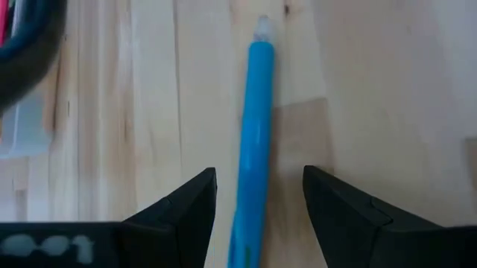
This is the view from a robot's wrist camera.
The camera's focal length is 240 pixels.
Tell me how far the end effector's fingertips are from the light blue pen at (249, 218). Estimated at 1.9 centimetres.
